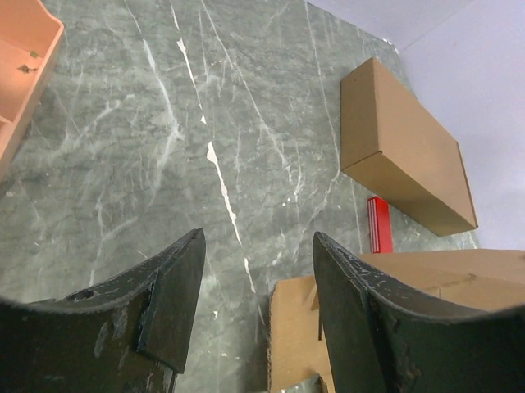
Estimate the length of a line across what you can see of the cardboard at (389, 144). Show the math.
Physical size: about 29.4 cm
Edges: (341, 96), (473, 228)
Apparent size = sqrt((473 - 341)^2 + (228 - 96)^2) = 187 px
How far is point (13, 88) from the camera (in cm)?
21.1
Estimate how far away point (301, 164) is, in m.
0.379
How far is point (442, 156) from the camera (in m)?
0.514
